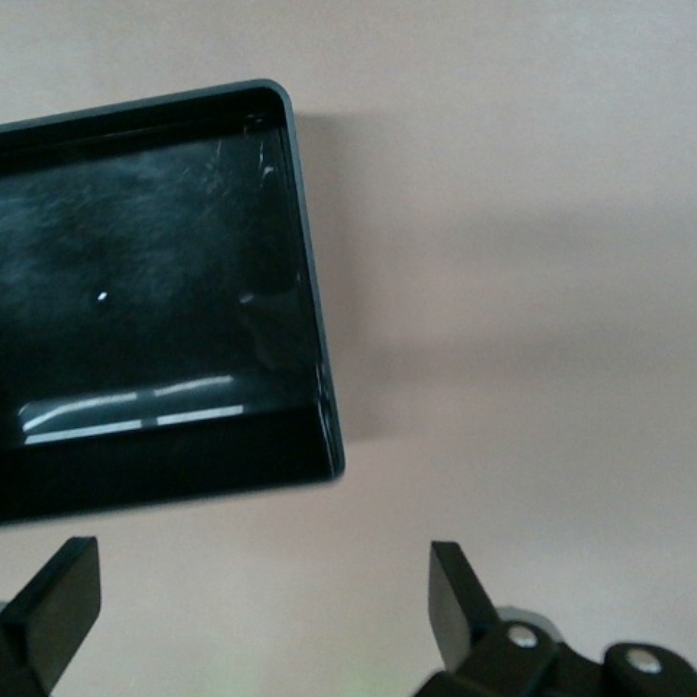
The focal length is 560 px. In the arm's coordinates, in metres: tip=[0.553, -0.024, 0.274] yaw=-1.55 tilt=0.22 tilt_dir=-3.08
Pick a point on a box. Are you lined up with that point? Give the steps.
Box: at (108, 320)
Spot straight below the gripper: (284, 309)
Error right in the image ~ -0.133 m
Error up in the image ~ -0.007 m
Image right, in the arm's axes = (cos(yaw), sin(yaw)) = (cos(-1.55), sin(-1.55)) = (0.021, -1.000)
Image up, in the arm's axes = (-sin(yaw), cos(yaw)) = (1.000, 0.021)
Move = error right * image right + error up * image up = -0.133 * (0.021, -1.000) + (-0.007) * (1.000, 0.021) = (-0.010, 0.133) m
Goal = tip + move = (0.553, -0.024) + (-0.010, 0.133) = (0.543, 0.109) m
Length of the move = sqrt((-0.010)**2 + 0.133**2) = 0.133 m
Lined up (within 0.02 m)? 0.133 >= 0.02, so no
